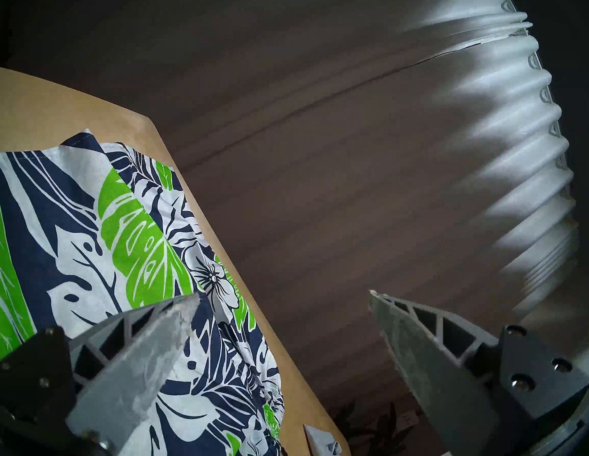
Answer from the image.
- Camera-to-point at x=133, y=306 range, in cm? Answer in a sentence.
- It's about 21.3 cm away.
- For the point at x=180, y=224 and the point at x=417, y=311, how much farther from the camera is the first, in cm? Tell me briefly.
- Approximately 29.2 cm.
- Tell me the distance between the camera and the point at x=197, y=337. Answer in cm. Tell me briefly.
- Approximately 24.9 cm.
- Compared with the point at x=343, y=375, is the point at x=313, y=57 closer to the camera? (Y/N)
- Y
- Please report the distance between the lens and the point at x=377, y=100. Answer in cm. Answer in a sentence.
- It's 105.3 cm away.
